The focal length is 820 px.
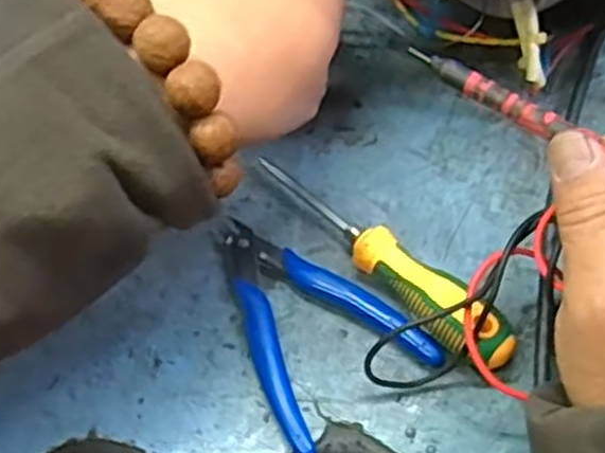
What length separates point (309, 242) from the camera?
41.2 centimetres

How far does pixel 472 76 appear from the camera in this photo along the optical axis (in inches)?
13.03

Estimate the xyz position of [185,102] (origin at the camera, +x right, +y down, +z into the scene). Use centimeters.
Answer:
(-3.9, -4.1, 28.8)

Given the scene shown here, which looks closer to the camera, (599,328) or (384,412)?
(599,328)

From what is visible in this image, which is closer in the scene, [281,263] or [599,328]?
[599,328]

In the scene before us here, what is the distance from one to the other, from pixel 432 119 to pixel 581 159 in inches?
6.21

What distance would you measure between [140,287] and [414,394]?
0.471ft

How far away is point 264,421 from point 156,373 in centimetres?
5.6

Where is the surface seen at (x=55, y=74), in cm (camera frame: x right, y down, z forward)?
(-7.8, -4.7, 27.6)

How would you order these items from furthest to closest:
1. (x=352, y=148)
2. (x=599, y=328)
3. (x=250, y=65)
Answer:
(x=352, y=148) > (x=250, y=65) > (x=599, y=328)

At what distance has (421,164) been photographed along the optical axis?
432mm

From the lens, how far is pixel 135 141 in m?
0.280

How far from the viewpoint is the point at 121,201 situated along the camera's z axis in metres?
0.283

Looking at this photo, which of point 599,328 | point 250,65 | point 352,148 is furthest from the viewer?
point 352,148

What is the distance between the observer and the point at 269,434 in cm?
36.3

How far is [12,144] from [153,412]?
0.486ft

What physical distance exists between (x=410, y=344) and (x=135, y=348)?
0.129m

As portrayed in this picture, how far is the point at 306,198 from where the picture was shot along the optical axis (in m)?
0.424

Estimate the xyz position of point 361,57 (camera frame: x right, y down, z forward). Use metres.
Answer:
(0.033, -0.091, 0.464)

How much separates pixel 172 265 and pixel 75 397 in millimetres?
79

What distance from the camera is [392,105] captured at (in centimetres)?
44.9

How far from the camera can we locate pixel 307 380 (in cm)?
37.6

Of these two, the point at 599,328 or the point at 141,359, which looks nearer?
the point at 599,328
